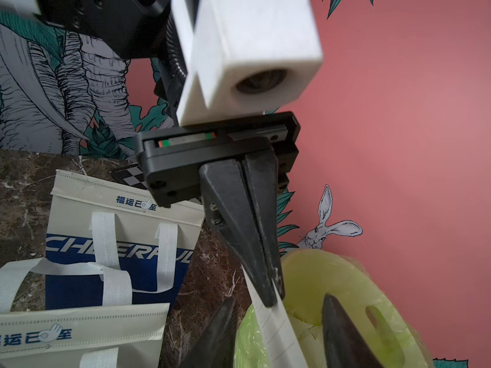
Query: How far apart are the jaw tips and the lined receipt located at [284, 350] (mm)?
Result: 27
